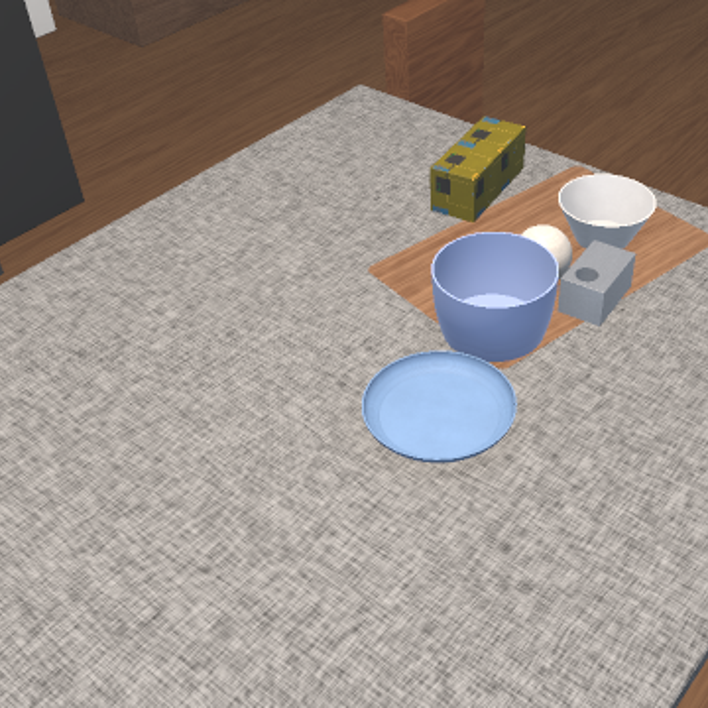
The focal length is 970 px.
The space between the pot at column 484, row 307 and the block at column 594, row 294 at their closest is 1.4 cm.
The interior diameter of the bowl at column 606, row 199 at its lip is 11.9 cm.
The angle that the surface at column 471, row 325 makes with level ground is 86°.
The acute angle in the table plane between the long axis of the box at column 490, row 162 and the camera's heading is 36°.
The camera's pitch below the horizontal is 41°.
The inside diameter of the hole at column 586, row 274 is 2.8 cm.
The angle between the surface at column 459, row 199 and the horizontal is 90°.
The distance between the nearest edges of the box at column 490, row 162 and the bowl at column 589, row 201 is 10.3 cm.
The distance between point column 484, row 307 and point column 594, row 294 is 15.6 cm.
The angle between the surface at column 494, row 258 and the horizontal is 85°.
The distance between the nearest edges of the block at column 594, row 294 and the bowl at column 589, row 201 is 2.0 cm.
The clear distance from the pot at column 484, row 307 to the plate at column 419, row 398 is 1.0 cm.
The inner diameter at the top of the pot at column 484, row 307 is 13.8 cm.
